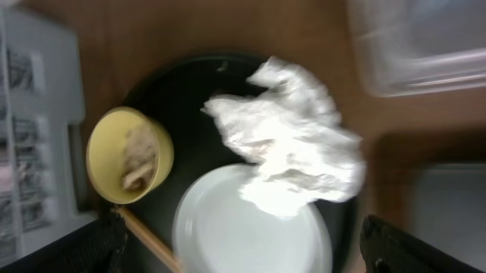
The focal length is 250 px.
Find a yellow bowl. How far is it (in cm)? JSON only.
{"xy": [124, 118], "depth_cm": 33.8}
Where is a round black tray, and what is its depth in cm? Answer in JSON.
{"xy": [169, 97], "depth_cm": 34.9}
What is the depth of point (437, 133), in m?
0.238
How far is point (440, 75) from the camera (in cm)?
23.4
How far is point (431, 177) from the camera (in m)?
0.238
